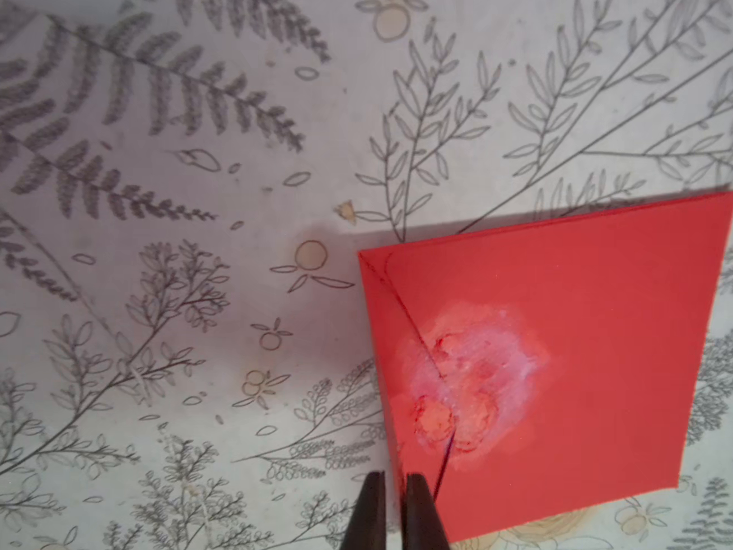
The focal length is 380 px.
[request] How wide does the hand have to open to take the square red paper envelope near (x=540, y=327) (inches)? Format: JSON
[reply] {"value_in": 4.2}
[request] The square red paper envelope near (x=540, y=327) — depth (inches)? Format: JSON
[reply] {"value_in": 4.4}
